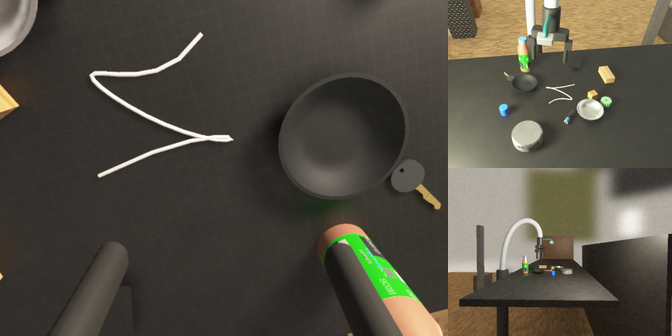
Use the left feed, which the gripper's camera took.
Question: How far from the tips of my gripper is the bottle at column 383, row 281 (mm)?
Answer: Something like 124 millimetres.

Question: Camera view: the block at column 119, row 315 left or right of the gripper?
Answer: Left, no doubt.

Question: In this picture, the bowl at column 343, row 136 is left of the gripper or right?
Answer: Going by the photo, right.

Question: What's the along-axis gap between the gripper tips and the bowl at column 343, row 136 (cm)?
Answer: About 10.9 centimetres.

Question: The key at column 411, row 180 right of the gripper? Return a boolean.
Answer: True

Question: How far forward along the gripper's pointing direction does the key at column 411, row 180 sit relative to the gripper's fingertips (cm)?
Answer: Close to 11.2 centimetres.

